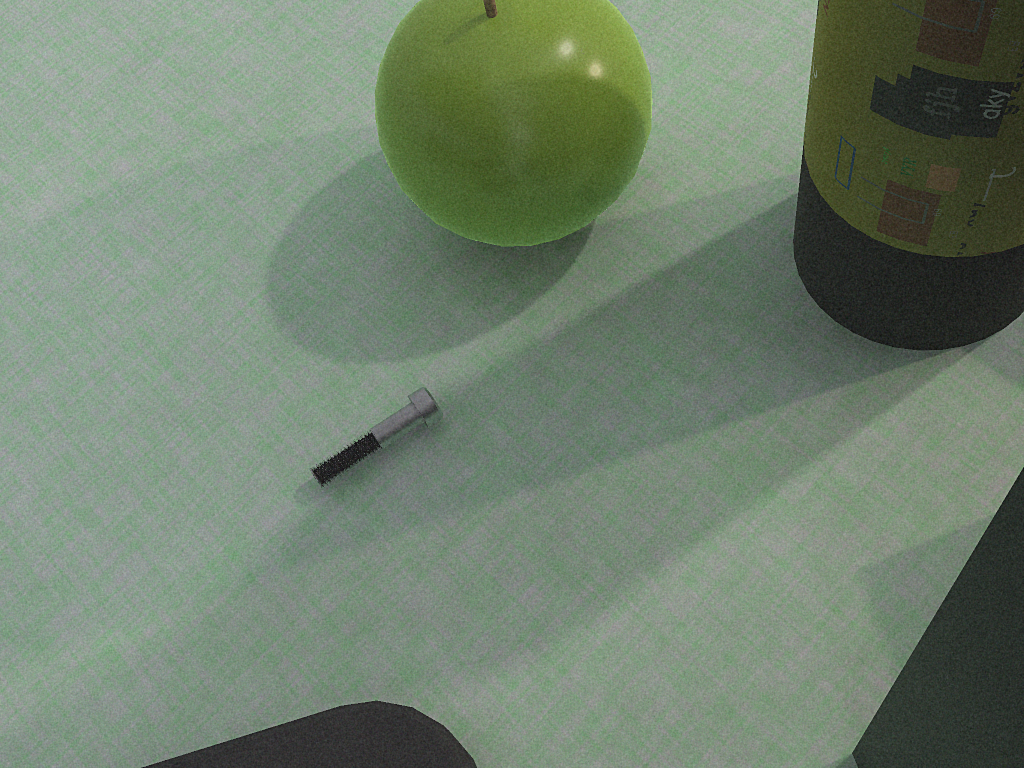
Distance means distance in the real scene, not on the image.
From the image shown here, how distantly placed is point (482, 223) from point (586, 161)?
29 mm

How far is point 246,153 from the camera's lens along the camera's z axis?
1.092 feet

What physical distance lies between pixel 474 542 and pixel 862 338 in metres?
0.10

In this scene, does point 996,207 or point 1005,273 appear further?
point 1005,273

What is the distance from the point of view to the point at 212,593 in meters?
0.27

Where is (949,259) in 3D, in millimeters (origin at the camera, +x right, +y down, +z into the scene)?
(91, -26, 237)

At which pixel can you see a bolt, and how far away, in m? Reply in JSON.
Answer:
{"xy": [382, 434], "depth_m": 0.275}

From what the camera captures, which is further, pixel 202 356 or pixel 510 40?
pixel 202 356

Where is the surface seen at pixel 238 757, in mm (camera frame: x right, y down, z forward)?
(-58, 79, 242)

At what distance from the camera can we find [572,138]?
0.26m

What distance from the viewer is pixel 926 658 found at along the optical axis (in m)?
0.16

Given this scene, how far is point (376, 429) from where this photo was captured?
27.6 cm

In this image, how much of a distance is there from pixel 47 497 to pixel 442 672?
4.49 inches

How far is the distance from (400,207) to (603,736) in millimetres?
152

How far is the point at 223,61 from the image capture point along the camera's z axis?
0.35 metres

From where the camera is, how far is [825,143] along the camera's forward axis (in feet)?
0.77

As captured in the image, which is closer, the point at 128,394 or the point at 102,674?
the point at 102,674

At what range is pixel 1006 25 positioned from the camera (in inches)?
7.09
